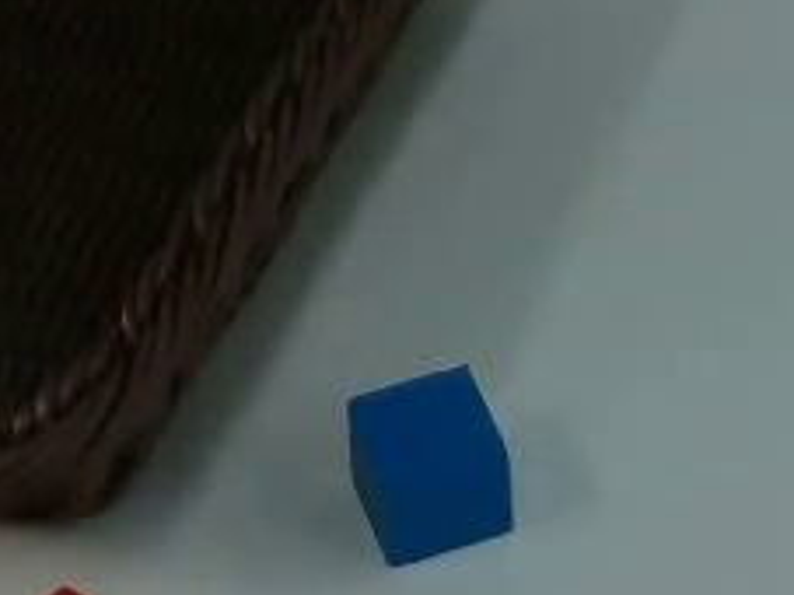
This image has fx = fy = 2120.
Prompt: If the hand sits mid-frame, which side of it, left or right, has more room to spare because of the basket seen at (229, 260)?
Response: right

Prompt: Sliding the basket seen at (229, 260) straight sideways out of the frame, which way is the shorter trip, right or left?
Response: left

